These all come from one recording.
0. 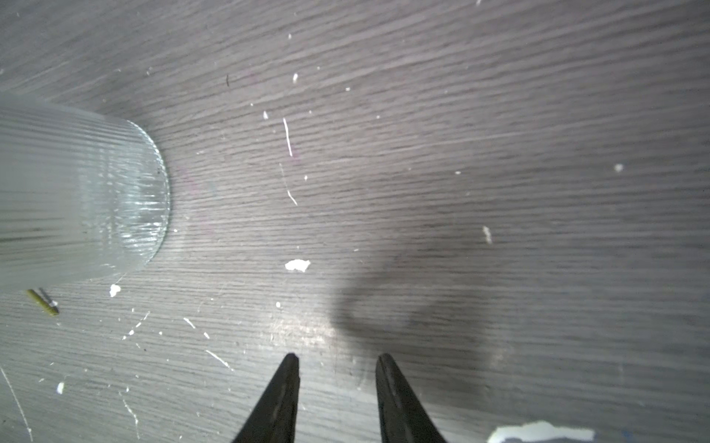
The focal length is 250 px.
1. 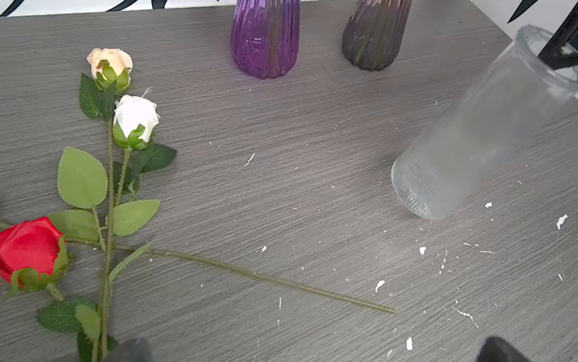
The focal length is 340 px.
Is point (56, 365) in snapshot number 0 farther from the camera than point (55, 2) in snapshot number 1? no
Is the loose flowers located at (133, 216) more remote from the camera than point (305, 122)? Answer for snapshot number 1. no
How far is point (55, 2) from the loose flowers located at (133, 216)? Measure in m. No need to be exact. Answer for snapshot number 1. 0.41 m
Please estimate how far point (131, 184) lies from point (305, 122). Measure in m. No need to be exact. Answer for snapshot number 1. 0.24 m
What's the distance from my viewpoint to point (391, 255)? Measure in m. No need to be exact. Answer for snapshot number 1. 0.41 m
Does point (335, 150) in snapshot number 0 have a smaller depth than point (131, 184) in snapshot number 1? yes
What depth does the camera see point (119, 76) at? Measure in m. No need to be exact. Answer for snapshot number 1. 0.46 m
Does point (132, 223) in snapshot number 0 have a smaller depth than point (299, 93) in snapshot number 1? yes
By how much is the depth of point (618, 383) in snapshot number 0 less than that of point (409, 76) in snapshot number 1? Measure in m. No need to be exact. 0.52 m
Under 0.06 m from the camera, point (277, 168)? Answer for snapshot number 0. no
